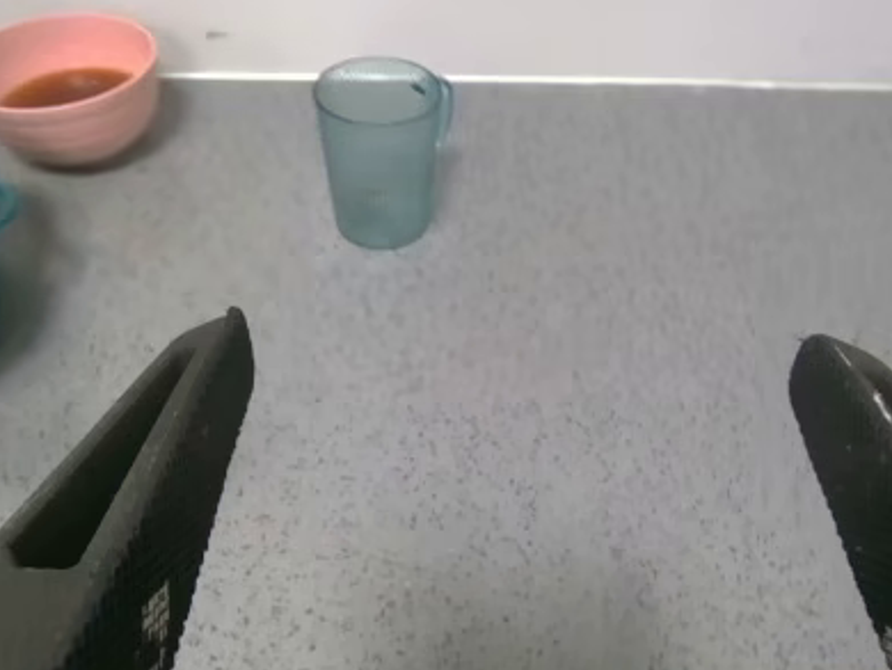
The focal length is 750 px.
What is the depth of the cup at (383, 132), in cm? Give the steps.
True size ≈ 13.2 cm
Endpoints: (383, 58), (383, 248)
Size in the image = 248 − 58 = 190 px
Distance from the camera = focal length × true size / size in the image = 750 × 13.2 / 190 = 52.1 cm
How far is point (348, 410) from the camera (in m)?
0.454
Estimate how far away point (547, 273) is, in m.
0.539
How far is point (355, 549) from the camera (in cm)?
39.7
